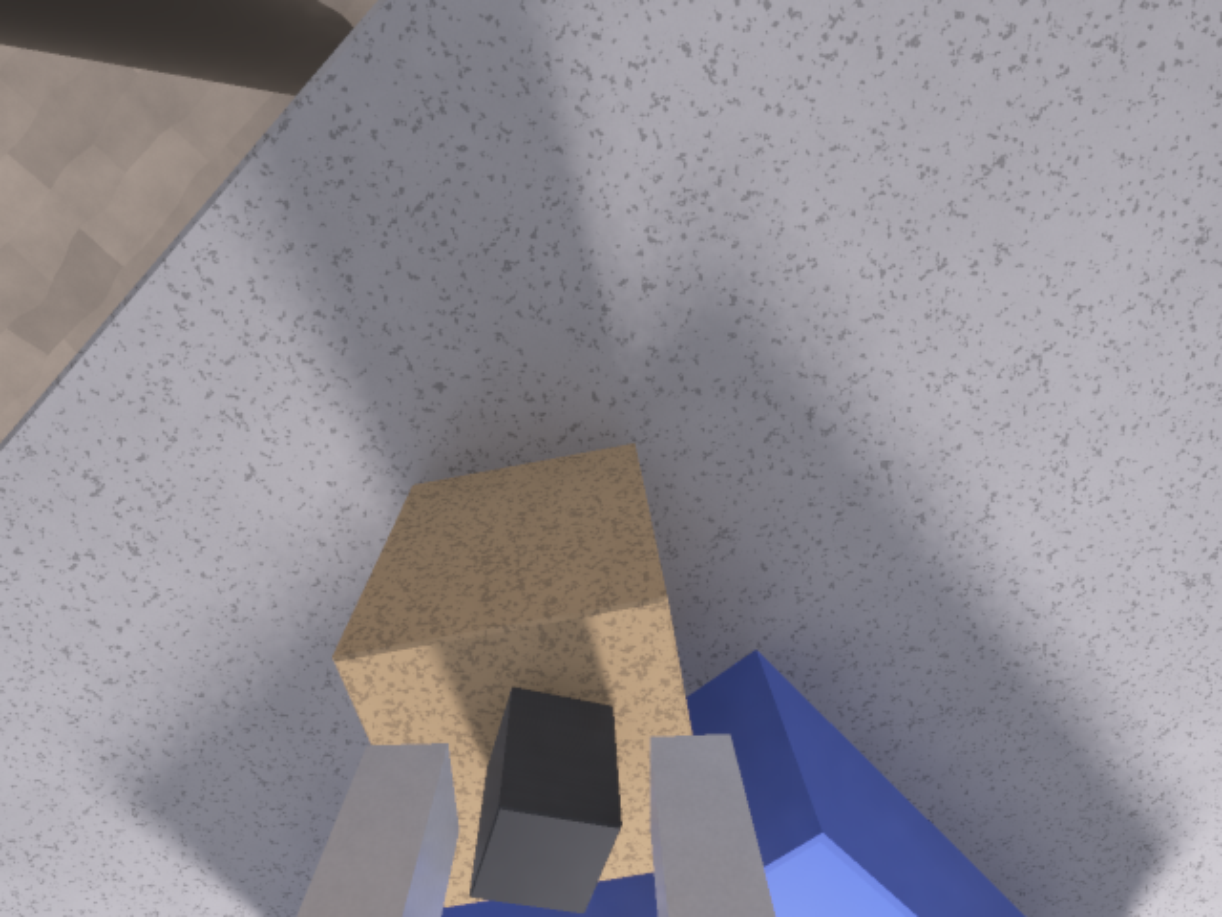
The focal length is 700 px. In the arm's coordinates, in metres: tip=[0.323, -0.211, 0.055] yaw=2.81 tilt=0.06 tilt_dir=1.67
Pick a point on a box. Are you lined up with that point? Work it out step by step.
Box: pixel (520, 618)
Where the gripper would land: (555, 685)
Offset right in the picture ≈ -0.006 m
Offset up in the picture ≈ 0.016 m
Picture right, in the arm's axes = (cos(yaw), sin(yaw)) = (cos(2.81), sin(2.81)) = (-0.946, 0.326)
Picture up, in the arm's axes = (-sin(yaw), cos(yaw)) = (-0.326, -0.946)
Move = offset right × picture right + offset up × picture up = -0.006 × (-0.946, 0.326) + 0.016 × (-0.326, -0.946) = (0.000, -0.017) m
New position = tip + move = (0.323, -0.211) + (0.000, -0.017) = (0.323, -0.228) m
Distance to move = √(0.000² + (-0.017)²) = 0.017 m
Lined up (within 0.02 m)? 0.017 < 0.02, so yes
